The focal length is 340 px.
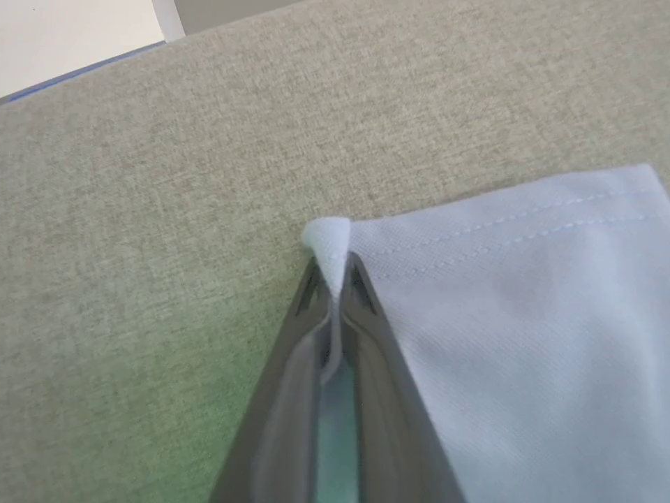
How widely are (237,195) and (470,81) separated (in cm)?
7.8

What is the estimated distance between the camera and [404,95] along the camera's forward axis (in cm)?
10.2

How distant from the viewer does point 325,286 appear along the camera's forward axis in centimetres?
8.8

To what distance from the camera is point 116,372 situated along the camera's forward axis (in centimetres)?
9.0

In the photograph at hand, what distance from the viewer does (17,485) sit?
3.42 inches

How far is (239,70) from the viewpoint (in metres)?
0.102

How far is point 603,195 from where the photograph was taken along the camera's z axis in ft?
0.339

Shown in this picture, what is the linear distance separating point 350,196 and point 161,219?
2.11 inches

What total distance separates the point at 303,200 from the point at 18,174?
0.086m

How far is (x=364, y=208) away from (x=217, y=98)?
0.055 metres

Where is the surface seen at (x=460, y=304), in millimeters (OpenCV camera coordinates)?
(35, 15, 99)

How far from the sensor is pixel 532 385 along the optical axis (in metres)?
0.095

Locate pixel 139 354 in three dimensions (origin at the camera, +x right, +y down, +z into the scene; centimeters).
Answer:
(-5.3, 2.8, 9.0)

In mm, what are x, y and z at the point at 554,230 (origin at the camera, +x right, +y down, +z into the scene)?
(65, -6, 102)

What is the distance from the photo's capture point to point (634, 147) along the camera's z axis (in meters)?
0.104

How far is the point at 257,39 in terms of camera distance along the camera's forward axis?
0.104 meters

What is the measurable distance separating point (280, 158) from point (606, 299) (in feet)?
0.337

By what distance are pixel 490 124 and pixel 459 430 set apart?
0.088 metres
